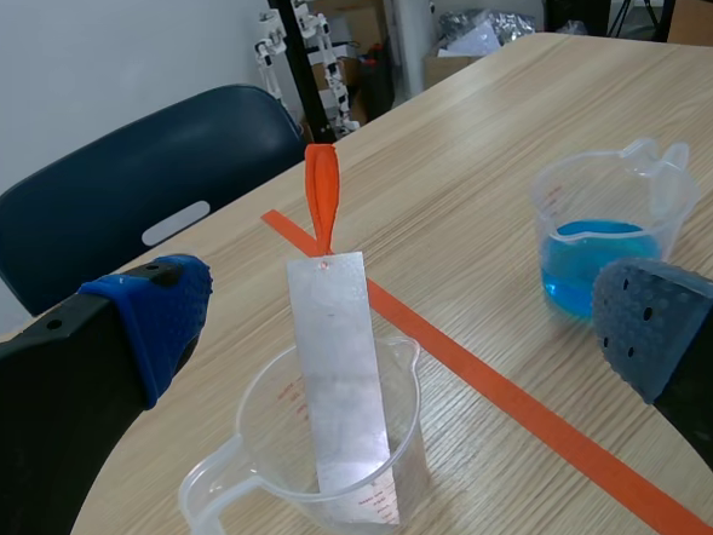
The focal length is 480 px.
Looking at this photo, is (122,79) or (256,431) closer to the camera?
(256,431)

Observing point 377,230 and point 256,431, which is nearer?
point 256,431

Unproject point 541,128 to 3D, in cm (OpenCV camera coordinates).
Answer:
(20.9, -15.7, 54.1)

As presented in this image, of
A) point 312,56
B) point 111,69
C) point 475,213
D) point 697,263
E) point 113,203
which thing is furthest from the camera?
point 312,56

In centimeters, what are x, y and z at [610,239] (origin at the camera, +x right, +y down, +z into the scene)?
(14.6, -1.6, 27.2)

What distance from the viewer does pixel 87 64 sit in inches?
45.78

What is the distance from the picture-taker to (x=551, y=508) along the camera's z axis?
0.249 metres

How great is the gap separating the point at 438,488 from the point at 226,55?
167.4 centimetres

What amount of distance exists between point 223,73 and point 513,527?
1.674 m

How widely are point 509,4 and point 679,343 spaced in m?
2.823

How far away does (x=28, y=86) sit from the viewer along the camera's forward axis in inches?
41.00

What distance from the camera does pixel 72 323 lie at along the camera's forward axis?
76mm

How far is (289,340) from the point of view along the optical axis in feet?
1.271

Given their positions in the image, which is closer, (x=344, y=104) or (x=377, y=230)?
(x=377, y=230)

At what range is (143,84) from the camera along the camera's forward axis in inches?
51.87

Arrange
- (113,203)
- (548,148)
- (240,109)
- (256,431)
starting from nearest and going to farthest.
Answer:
(256,431) → (548,148) → (113,203) → (240,109)

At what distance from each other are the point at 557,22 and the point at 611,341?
87.98 inches

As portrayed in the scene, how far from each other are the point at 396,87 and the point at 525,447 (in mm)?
2498

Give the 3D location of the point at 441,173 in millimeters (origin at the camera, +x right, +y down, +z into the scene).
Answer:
(91, -101, 519)

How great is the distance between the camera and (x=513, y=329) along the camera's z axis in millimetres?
343

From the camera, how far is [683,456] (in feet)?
0.827

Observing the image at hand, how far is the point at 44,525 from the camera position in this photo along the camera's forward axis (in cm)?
6.7

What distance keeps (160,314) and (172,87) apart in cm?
151.2
